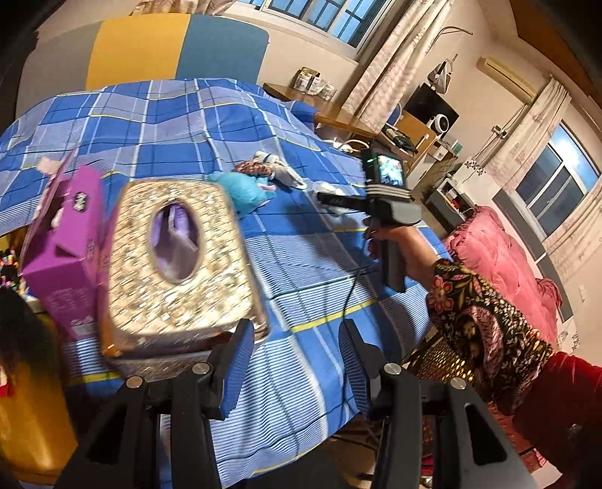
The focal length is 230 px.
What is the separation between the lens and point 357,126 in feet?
3.467

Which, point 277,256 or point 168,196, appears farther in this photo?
point 277,256

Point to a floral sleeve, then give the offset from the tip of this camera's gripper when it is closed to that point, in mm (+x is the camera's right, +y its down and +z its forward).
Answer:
(485, 320), offset (230, 35, 72)

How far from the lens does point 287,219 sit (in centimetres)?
39.9

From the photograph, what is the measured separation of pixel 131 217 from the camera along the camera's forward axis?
0.491 ft

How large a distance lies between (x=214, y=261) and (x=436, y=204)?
9.127 ft

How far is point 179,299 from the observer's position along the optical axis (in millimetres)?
132

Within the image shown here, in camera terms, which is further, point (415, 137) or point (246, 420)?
point (415, 137)

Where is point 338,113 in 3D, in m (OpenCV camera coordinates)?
(0.246, -0.861, 1.123)

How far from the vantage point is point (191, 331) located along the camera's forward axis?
4.92 inches

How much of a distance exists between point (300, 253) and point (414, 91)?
2.445 meters

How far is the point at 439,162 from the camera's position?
206.3 cm

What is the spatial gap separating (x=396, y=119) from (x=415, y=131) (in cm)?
21.5

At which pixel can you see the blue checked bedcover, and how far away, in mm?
(301,263), 344 mm

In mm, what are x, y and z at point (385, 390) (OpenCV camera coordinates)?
(32, 46, 69)

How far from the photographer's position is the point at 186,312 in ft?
0.424

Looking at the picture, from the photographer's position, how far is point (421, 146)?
5.647 feet

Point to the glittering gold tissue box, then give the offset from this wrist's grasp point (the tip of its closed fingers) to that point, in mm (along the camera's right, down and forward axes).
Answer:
(177, 263), offset (-82, -34, 16)

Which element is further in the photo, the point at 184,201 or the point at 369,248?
the point at 369,248

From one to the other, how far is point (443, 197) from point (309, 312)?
263.4 cm
